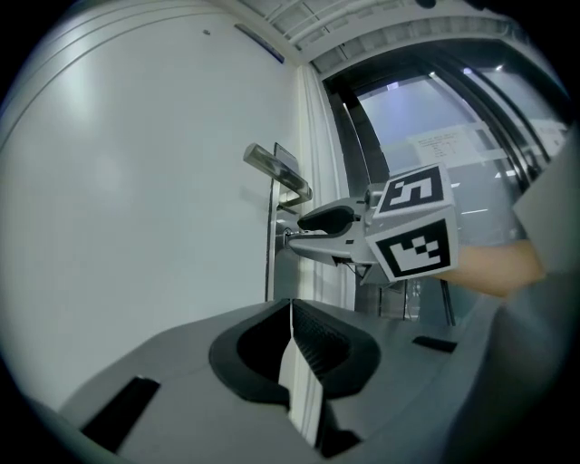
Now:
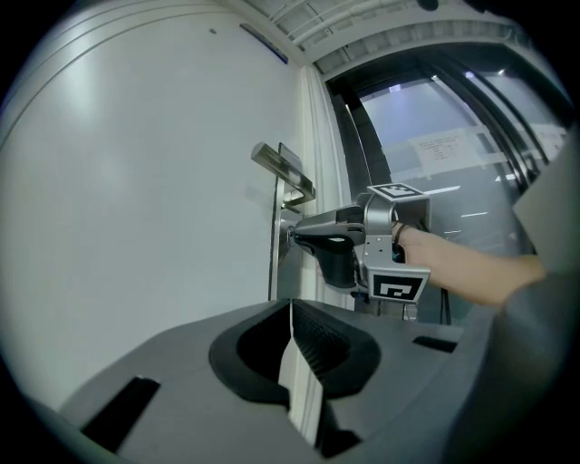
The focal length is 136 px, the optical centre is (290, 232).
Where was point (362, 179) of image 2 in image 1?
[361, 178]
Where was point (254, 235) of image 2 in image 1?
[250, 236]
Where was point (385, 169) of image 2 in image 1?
[384, 167]
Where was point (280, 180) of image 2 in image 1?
[275, 181]
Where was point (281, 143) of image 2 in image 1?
[276, 143]
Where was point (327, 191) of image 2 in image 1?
[324, 191]
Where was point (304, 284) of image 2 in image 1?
[301, 284]
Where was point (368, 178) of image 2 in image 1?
[367, 176]
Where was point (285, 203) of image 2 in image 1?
[280, 204]
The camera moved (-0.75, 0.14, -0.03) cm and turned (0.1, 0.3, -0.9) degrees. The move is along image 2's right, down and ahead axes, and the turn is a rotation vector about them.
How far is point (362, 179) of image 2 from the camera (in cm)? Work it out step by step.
In image 1: (361, 178)
Lens distortion: too large to triangulate
Depth ≈ 60.3 cm
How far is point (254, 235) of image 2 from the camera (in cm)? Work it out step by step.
In image 1: (250, 236)
Lens distortion: small
Corrected for the turn = (250, 236) rotated by (-0.1, -0.3, 0.9) degrees = (249, 236)
Shift in x = 249 - 254 = -5 px, too small to triangulate
Depth ≈ 19.8 cm
